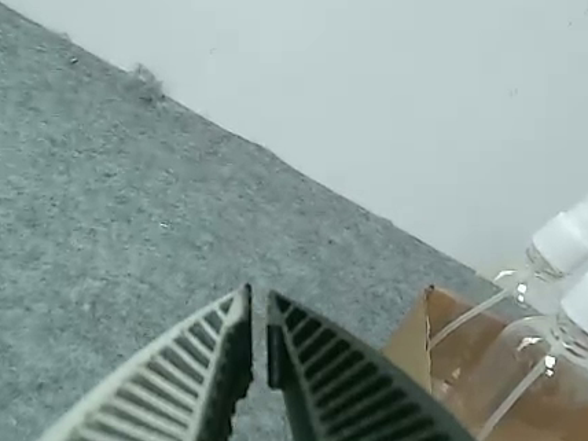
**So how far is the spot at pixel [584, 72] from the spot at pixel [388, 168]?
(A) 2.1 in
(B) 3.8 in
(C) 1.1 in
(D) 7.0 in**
D

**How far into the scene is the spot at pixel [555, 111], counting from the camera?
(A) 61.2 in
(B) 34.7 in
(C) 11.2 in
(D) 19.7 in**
D

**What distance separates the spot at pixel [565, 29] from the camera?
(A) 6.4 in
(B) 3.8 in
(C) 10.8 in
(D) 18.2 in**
D

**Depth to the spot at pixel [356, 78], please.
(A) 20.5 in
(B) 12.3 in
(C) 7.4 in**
A

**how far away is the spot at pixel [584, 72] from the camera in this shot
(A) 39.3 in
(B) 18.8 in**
B

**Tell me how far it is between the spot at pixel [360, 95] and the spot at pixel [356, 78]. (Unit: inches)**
0.6 in.

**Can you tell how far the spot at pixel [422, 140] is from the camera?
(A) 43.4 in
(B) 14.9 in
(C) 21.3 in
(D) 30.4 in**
C

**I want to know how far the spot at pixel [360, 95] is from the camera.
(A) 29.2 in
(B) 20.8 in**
B

